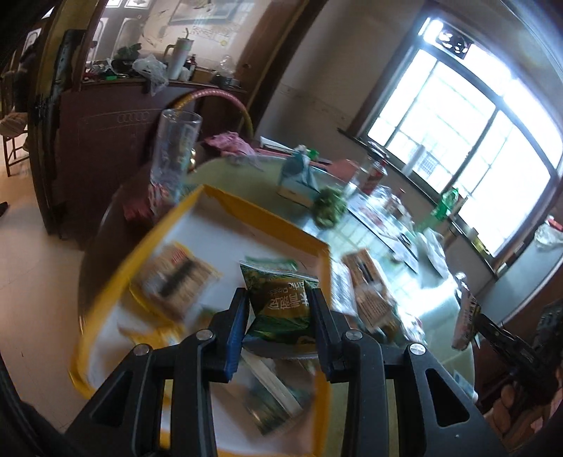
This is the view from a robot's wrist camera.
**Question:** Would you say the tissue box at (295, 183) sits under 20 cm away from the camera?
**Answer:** no

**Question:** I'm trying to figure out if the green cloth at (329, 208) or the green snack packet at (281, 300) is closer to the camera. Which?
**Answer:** the green snack packet

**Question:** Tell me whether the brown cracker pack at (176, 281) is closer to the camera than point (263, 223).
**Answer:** yes

